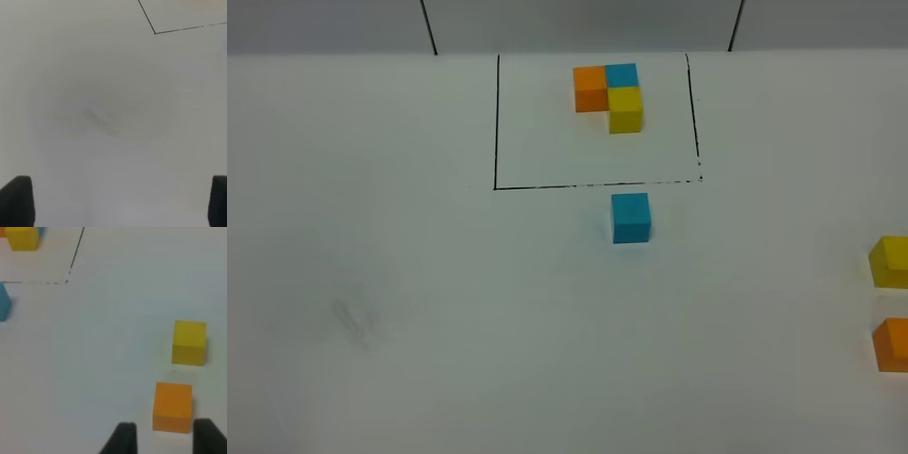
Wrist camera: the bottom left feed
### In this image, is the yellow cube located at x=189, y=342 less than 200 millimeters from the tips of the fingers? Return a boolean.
false

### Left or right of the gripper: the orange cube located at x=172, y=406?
right

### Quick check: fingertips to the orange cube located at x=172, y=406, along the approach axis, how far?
about 213 millimeters

